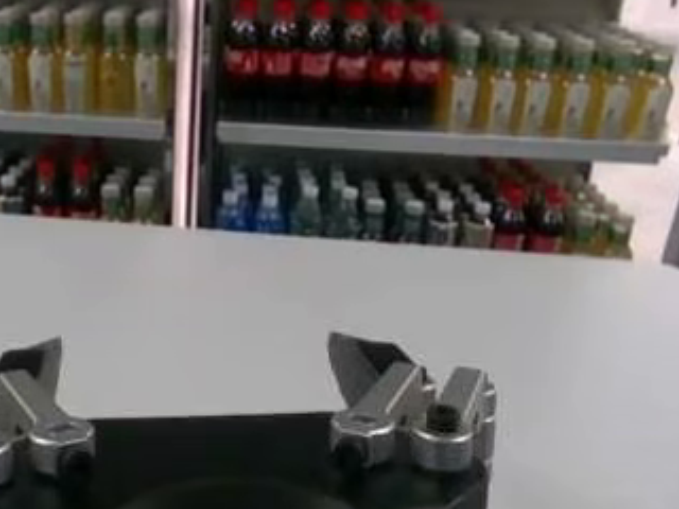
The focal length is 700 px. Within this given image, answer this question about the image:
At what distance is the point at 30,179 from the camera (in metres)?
1.41

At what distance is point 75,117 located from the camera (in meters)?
1.29

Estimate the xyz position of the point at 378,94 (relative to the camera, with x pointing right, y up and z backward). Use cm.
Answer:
(7.0, 31.0, -137.5)

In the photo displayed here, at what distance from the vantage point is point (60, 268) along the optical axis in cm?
48.4

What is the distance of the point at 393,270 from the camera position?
0.56m

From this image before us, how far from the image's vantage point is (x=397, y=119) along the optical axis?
1.39 m

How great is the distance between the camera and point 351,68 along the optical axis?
134.4cm

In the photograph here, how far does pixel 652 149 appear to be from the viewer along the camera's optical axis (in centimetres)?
141.1

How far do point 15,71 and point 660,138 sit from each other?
1.24 metres

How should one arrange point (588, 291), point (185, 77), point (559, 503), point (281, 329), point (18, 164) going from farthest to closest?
1. point (18, 164)
2. point (185, 77)
3. point (588, 291)
4. point (281, 329)
5. point (559, 503)

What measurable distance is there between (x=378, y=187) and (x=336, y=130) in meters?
0.28

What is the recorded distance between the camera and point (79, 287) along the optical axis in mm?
461

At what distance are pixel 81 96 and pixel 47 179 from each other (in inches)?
7.40

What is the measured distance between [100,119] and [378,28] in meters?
0.56

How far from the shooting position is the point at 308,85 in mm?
1356

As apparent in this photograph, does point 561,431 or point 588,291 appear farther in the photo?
point 588,291

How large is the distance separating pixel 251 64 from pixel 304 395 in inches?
40.80

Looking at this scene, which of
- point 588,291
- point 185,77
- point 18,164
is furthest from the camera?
point 18,164

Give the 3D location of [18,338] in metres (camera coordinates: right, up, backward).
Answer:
(-0.195, -0.051, -0.397)

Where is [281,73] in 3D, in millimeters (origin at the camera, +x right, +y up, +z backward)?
(-116, 350, -1339)

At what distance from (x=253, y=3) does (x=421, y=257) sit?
87.1cm

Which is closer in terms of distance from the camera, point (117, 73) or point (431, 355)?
point (431, 355)

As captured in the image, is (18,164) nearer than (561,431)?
No
